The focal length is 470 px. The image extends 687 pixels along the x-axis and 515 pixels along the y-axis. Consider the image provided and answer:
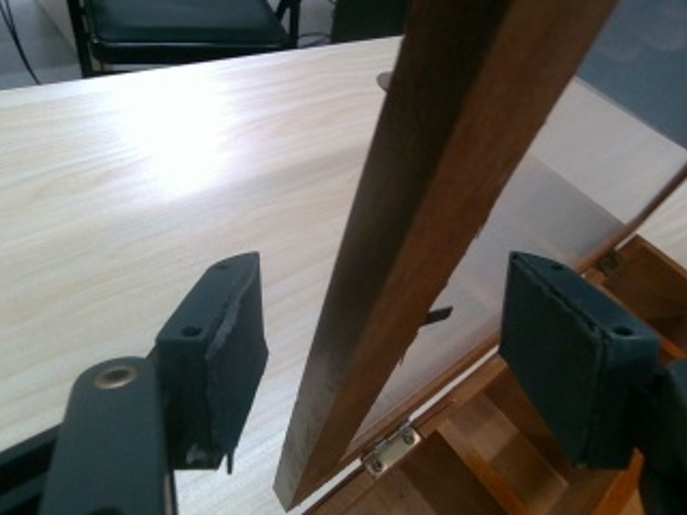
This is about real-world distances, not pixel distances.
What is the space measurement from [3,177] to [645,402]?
0.33 meters

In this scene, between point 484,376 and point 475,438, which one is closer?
point 484,376

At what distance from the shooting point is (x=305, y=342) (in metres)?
0.24

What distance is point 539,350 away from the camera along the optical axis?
83mm

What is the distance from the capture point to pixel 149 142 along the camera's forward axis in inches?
12.53

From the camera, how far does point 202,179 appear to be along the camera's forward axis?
307mm

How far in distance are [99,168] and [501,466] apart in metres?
0.29

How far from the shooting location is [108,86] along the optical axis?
0.35 metres

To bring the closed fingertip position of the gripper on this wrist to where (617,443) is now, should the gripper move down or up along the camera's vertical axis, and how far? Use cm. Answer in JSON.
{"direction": "down", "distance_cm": 2.2}

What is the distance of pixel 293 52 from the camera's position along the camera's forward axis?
442mm

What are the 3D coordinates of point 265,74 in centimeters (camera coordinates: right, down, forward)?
(-6.9, -16.2, 40.7)

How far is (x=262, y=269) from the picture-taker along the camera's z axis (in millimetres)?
271

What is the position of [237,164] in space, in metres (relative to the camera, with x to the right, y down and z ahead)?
(-0.074, -0.065, 0.324)

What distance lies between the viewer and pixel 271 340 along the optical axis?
0.24 metres

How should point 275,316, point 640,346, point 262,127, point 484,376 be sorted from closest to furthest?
point 640,346
point 484,376
point 275,316
point 262,127

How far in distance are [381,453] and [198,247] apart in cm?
16.2

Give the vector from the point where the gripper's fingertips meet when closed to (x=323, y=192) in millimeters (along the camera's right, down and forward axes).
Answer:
(-23, -52, 212)

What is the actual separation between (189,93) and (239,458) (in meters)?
0.28

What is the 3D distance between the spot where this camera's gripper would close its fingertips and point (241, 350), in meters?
0.04

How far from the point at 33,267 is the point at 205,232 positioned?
91 mm

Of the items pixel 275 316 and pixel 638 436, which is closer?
pixel 638 436

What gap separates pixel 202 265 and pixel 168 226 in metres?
0.04

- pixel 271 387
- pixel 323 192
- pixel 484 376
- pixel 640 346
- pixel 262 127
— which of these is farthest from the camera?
pixel 262 127

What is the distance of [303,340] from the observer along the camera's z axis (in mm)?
246

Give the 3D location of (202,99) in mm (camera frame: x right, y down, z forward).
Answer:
(-111, -125, 365)

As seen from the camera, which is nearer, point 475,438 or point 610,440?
point 610,440

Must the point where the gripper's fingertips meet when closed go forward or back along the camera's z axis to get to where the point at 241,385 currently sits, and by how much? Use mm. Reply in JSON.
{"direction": "back", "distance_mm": 27}
